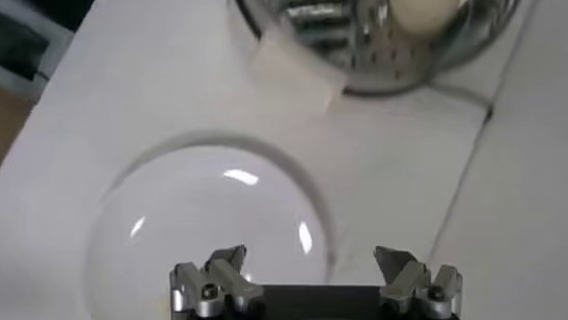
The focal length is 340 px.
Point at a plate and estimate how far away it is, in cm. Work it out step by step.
Location: (209, 199)
Edge pixels: (87, 303), (300, 187)
Apparent size = √((300 − 87)² + (303 − 187)²) = 243 px
Actual size ≈ 31.1 cm
Depth = focal length × actual size / apparent size = 340 × 31.1 / 243 = 43.5 cm
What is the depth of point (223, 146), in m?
0.479
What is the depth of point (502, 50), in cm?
57.1
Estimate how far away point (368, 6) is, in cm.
36.9
